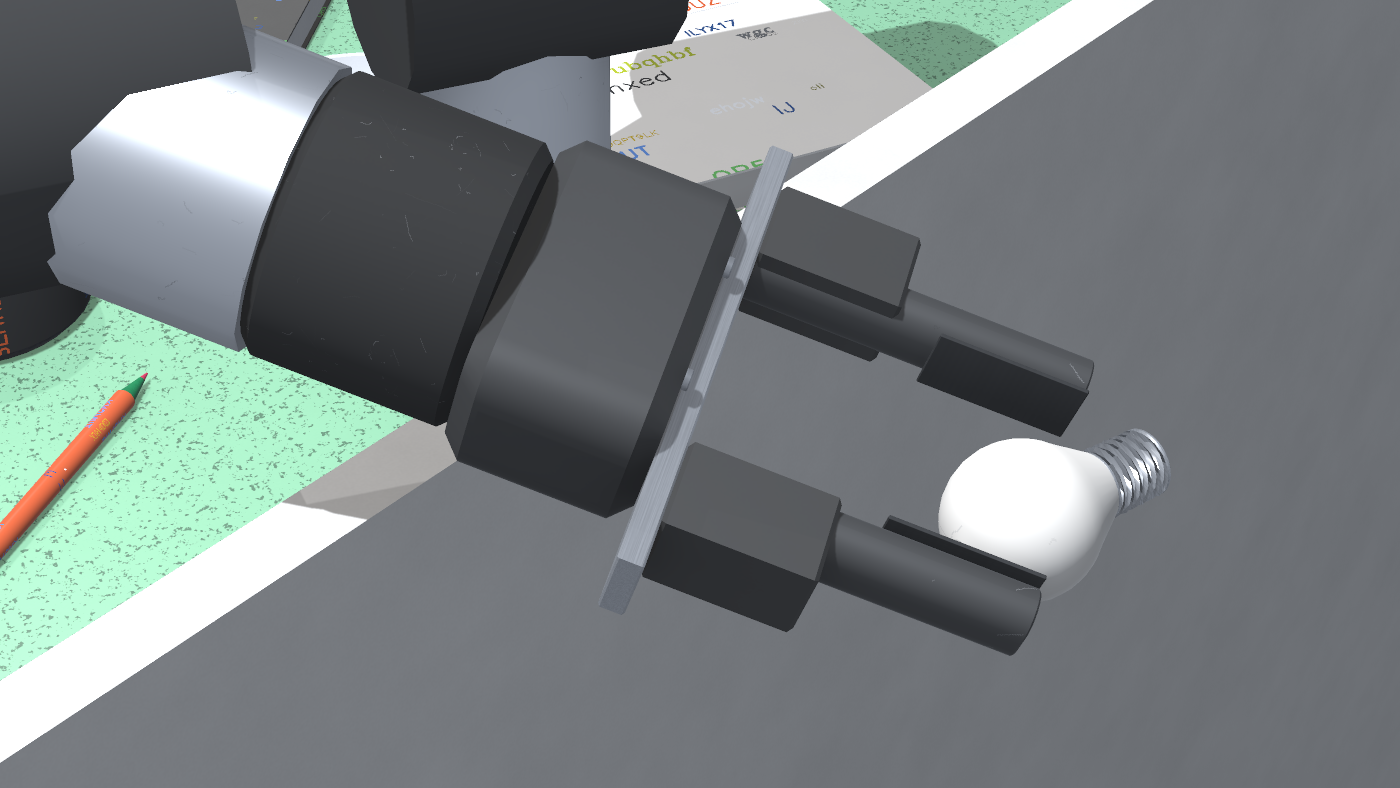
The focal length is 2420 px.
Question: I need to know which of the spot at pixel (500, 119) and the bulb seen at (1051, 501) is farther from the camera.
A) the bulb seen at (1051, 501) B) the spot at pixel (500, 119)
Answer: B) the spot at pixel (500, 119)

Question: Need to know the nearer one: the spot at pixel (816, 73) or the spot at pixel (434, 90).
A) the spot at pixel (816, 73) B) the spot at pixel (434, 90)
Answer: B) the spot at pixel (434, 90)

Question: What depth does the camera see the spot at pixel (611, 61) at?
A) 103.7 cm B) 182.9 cm
Answer: A) 103.7 cm

Question: is the spot at pixel (918, 404) closer than 150 cm to the camera
A) No B) Yes
Answer: B) Yes

Question: What's nearer the camera in this picture, the spot at pixel (89, 241) or the spot at pixel (377, 695)?
A) the spot at pixel (89, 241) B) the spot at pixel (377, 695)
Answer: A) the spot at pixel (89, 241)

